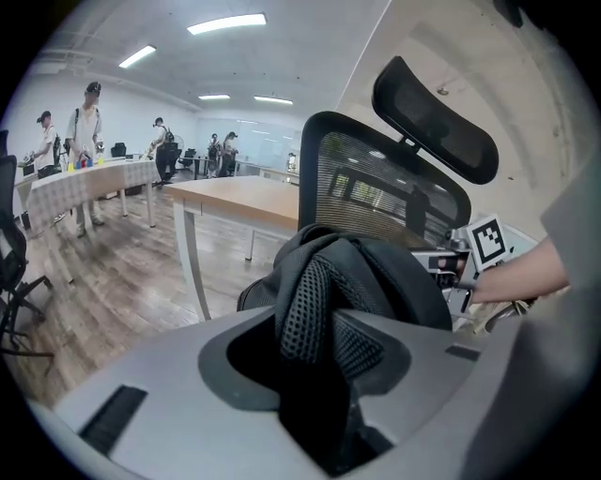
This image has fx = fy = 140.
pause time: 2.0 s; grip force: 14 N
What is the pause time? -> 2.0 s
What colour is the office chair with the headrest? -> Black
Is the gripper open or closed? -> It's hard to tell from this view
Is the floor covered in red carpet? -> No, it has a wood-look floor
Of the wooden desk at pixel (x=238, y=197) and pixel (x=278, y=110), which lies nearer to the camera? -> The wooden desk at pixel (x=238, y=197)
